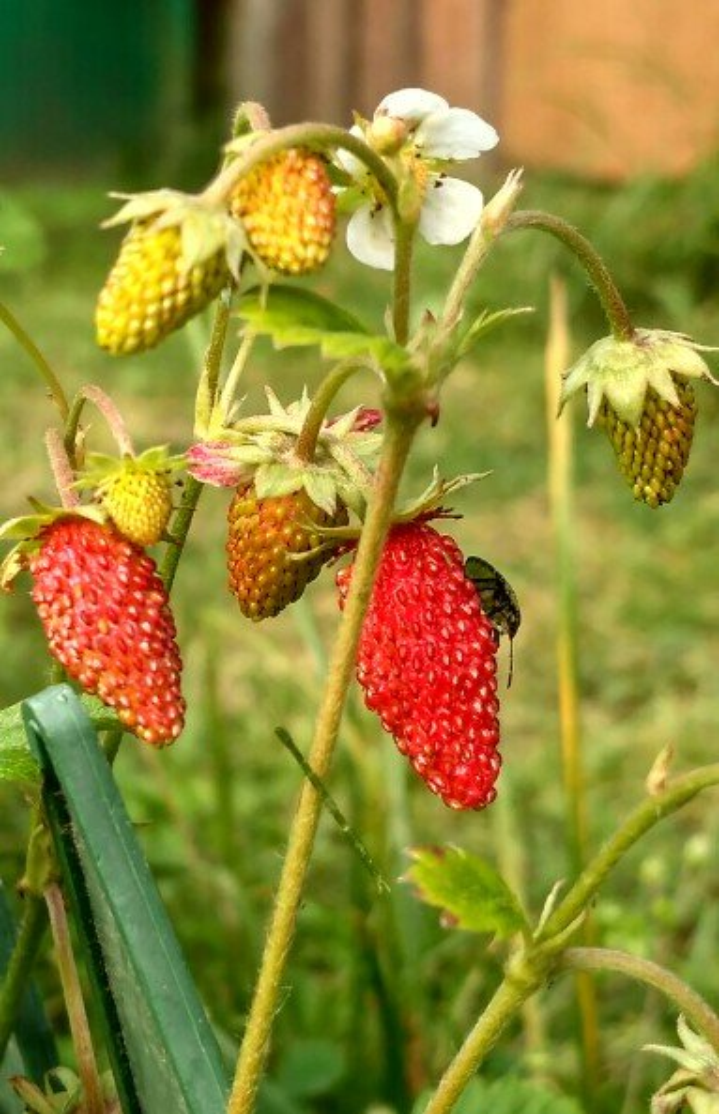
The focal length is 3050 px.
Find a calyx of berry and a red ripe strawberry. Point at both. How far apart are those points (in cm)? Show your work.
Calyx of berry: pixel (284, 461), depth ~ 23.6 cm
Red ripe strawberry: pixel (432, 664), depth ~ 23.2 cm
Difference across the image ~ 1.9 cm
Depth difference = 23.6 - 23.2 = 0.4 cm
Distance = sqrt(difference across the image**2 + depth difference**2) = sqrt(1.9**2 + 0.4**2) = 1.9 cm
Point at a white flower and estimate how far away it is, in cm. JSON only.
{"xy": [427, 164], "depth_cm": 24.5}
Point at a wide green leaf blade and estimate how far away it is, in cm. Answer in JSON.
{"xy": [318, 325], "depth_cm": 21.3}
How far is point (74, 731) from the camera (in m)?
0.221
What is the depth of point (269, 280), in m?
0.211
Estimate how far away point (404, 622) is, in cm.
23.4
